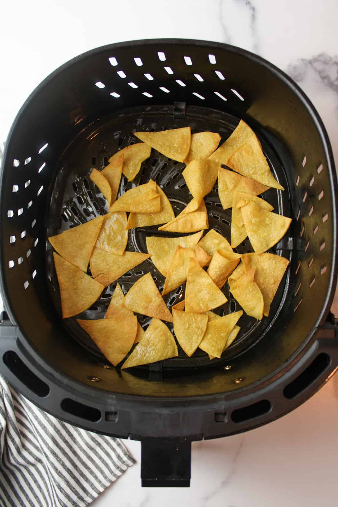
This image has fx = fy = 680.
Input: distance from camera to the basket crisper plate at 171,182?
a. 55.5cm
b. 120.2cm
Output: a.
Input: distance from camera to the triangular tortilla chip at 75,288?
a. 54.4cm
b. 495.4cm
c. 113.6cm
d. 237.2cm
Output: a.
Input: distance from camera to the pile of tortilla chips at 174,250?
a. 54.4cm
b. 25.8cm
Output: a.
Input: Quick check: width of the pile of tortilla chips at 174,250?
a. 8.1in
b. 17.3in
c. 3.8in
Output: a.
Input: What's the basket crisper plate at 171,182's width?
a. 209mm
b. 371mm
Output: a.
